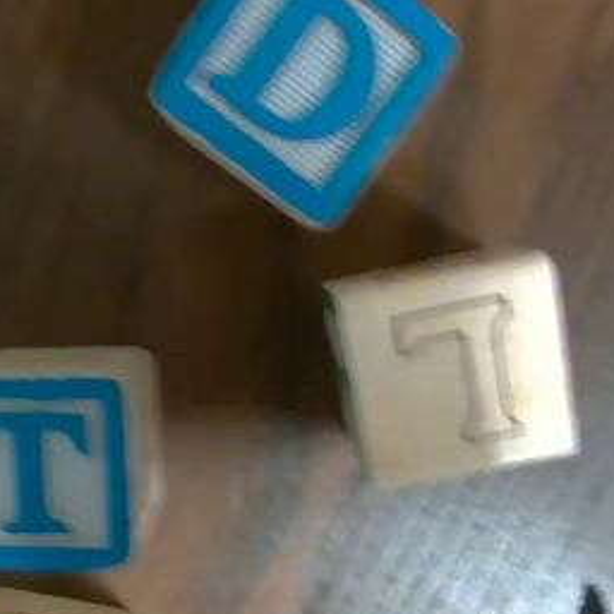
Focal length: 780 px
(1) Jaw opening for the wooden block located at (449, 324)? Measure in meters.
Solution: about 0.031 meters
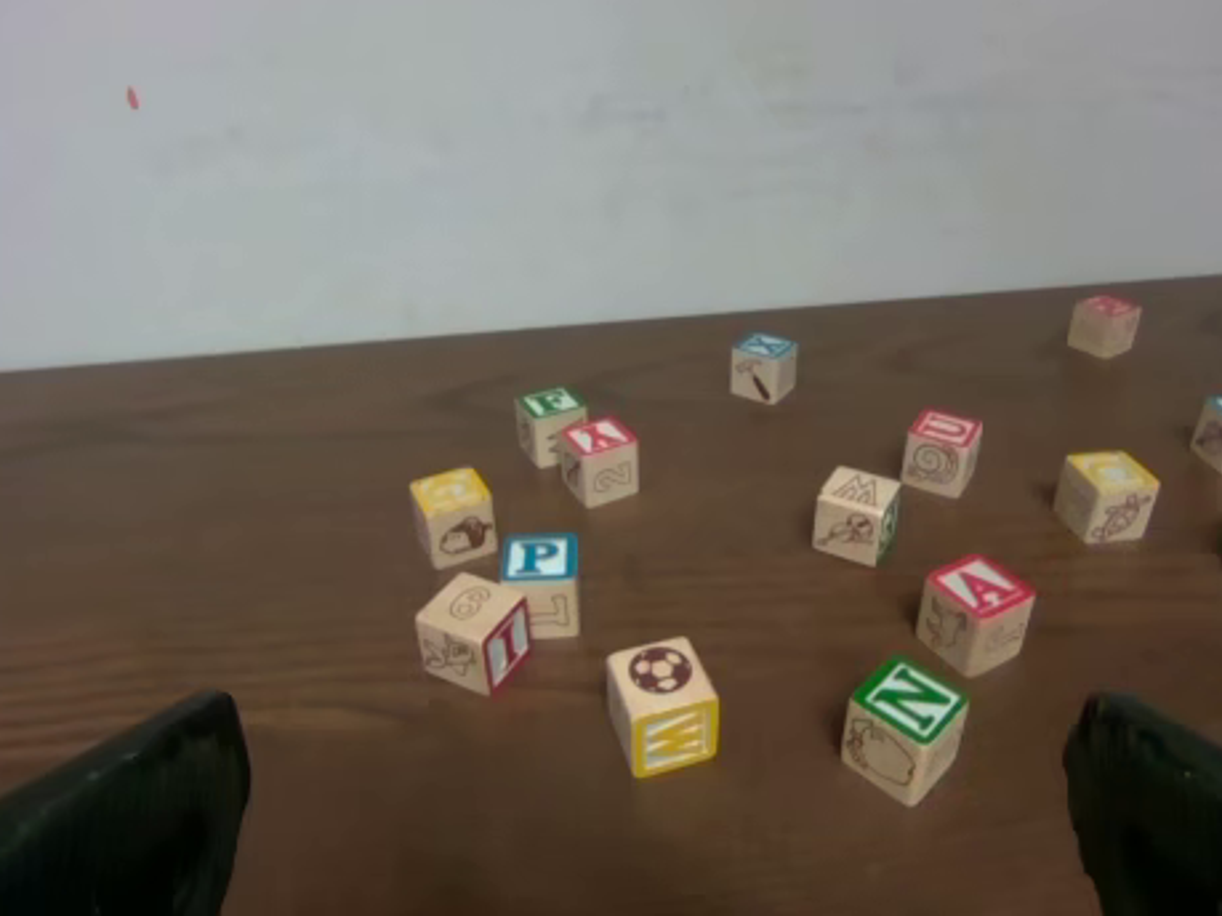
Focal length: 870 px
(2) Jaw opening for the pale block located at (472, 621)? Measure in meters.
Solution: about 0.044 meters
